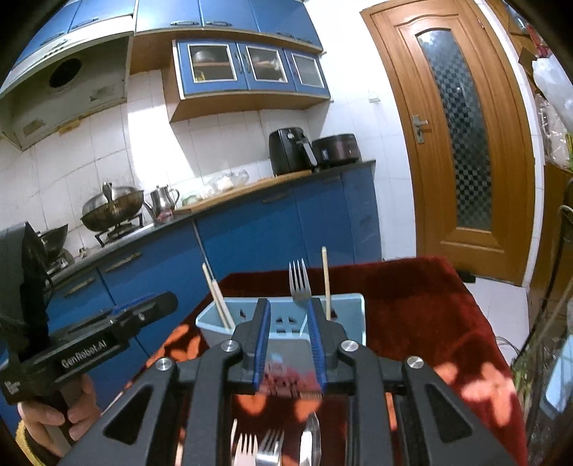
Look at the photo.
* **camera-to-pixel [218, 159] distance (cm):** 122.6
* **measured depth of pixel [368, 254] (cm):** 149.7
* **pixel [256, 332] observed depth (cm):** 8.7
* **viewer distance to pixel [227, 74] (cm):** 85.1
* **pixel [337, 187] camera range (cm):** 117.9
